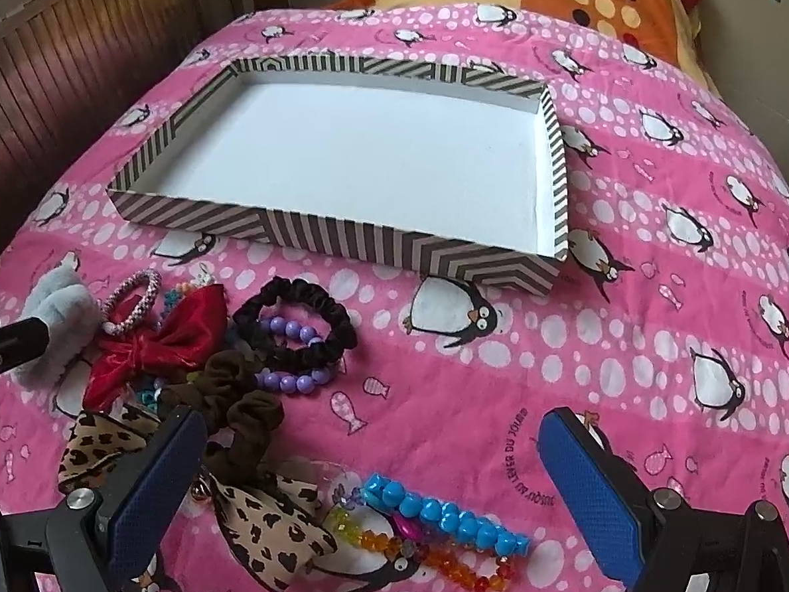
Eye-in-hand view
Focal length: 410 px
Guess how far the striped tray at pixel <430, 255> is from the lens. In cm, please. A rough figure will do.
23 cm

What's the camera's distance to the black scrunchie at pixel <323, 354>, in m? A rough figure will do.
0.20 m

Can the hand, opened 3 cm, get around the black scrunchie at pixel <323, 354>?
No

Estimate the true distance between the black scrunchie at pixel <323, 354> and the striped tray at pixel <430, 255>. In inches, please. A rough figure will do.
3 in

